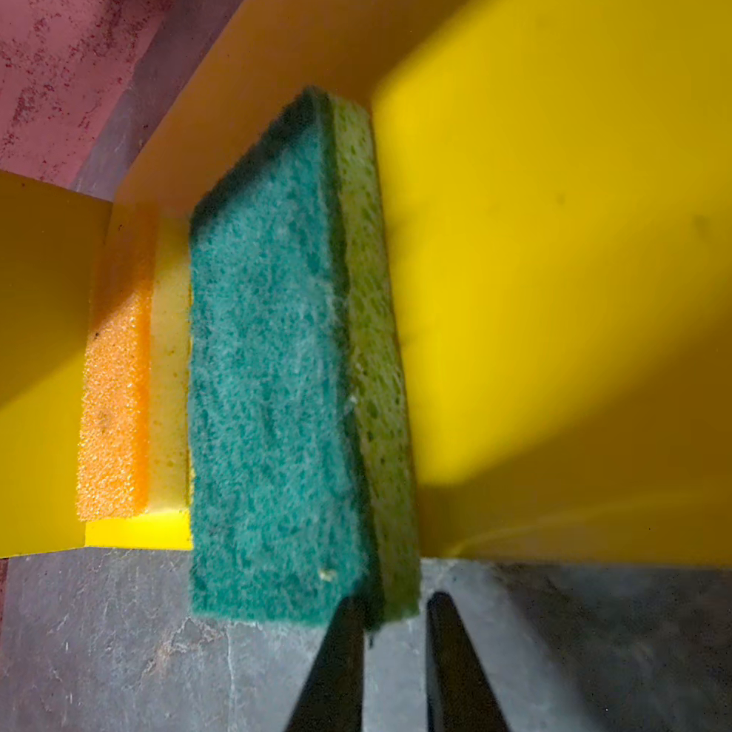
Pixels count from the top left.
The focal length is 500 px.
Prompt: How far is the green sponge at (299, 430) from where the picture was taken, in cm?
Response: ~10.8 centimeters.

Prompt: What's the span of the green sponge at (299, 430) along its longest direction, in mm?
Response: ~112 millimeters.

